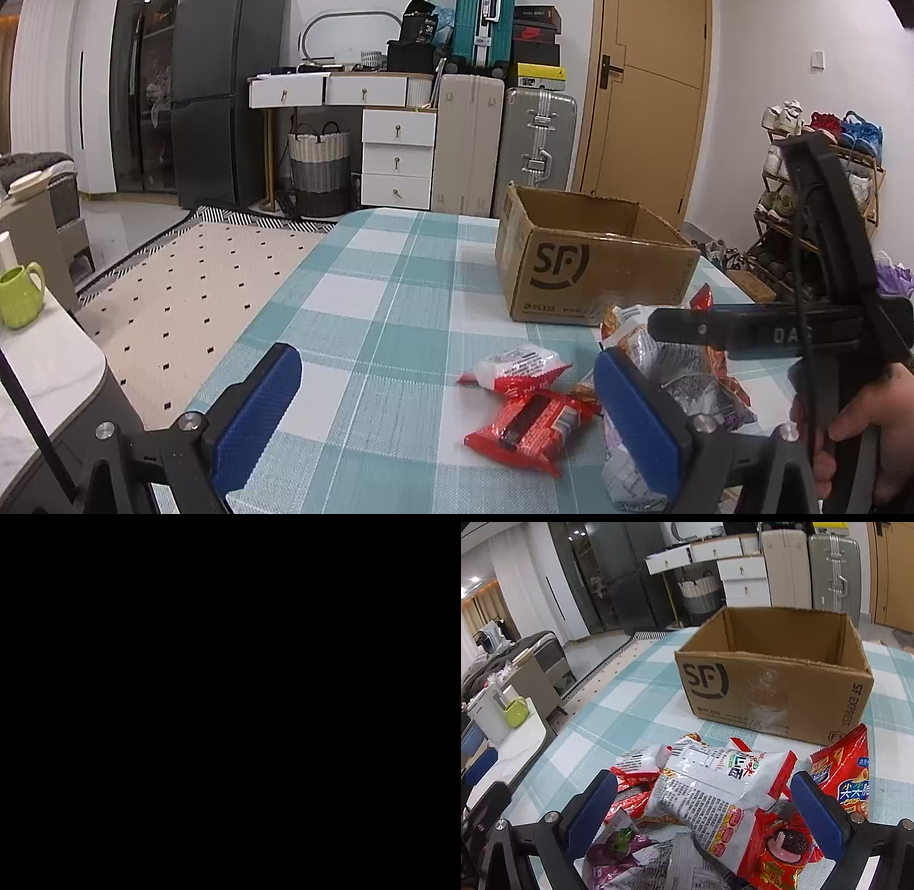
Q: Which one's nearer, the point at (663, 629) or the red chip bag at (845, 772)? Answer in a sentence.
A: Comparing how far the point at (663, 629) and the red chip bag at (845, 772) are from the camera, the nearer is the red chip bag at (845, 772).
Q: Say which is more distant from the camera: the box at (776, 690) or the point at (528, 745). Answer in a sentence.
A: For the box at (776, 690) versus the point at (528, 745), the deeper object is the point at (528, 745).
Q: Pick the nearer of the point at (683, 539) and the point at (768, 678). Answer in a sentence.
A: Measured from the camera, the closer of the point at (683, 539) and the point at (768, 678) is the point at (768, 678).
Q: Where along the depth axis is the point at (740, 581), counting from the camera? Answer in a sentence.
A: Looking through the camera, the point at (740, 581) is about 1355 mm away.
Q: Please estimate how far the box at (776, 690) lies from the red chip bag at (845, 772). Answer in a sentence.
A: A string stretched from the box at (776, 690) to the red chip bag at (845, 772) would measure 102 mm.
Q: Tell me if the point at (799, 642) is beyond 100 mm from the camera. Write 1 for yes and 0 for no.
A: 1
